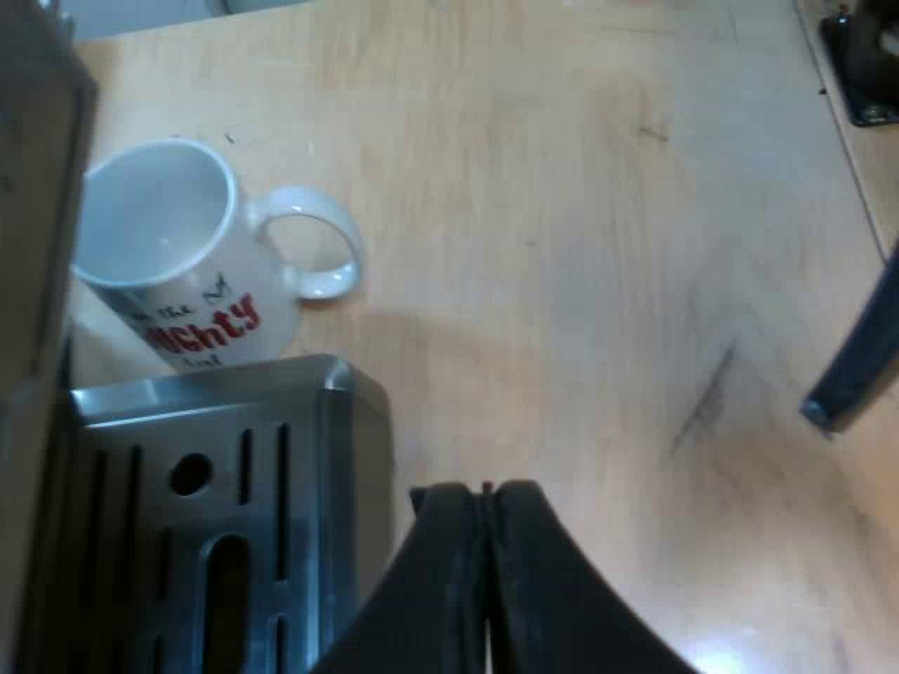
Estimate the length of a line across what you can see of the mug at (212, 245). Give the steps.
Actual span ≈ 11.2 cm
Endpoints: (116, 155), (294, 322)
Span in pixels = √((294 − 116)² + (322 − 155)²) = 244 px
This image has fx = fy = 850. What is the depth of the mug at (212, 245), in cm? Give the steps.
Depth = focal length × actual span / span in pixels = 850 × 11.2 / 244 = 39.0 cm
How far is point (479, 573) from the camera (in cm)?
10.4
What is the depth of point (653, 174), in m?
0.455
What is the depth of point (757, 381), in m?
0.394
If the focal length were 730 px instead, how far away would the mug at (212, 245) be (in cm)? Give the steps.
Depth = focal length × actual span / span in pixels = 730 × 11.2 / 244 = 33.5 cm
